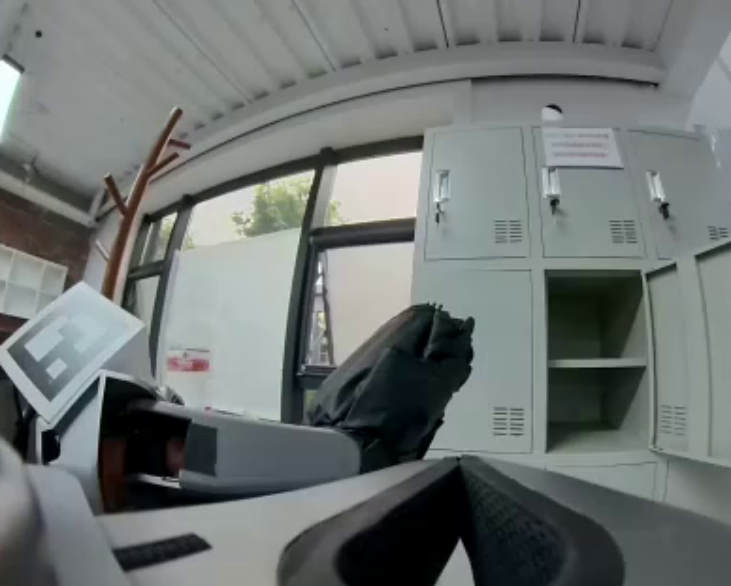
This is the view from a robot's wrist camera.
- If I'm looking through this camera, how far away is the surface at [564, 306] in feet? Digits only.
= 2.8
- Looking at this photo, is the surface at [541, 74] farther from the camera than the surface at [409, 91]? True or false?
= false
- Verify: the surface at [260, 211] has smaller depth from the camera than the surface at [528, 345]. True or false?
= false
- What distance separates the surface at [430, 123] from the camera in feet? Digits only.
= 5.5
